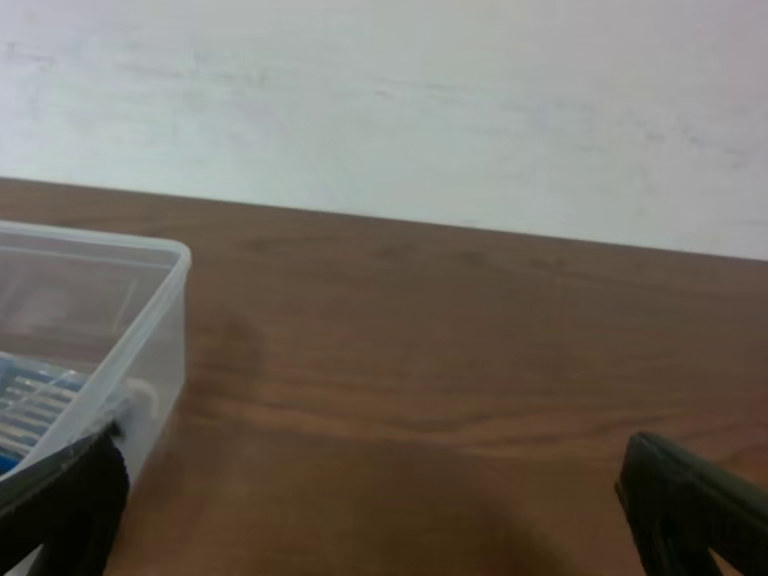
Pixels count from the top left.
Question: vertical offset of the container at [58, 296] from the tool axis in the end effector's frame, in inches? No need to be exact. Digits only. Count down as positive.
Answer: 3

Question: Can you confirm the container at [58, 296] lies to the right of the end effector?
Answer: No

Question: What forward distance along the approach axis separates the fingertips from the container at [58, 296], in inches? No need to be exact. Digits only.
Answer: 9

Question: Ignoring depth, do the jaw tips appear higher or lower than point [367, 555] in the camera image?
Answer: Higher

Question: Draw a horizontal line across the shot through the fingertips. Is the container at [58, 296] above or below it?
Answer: Above

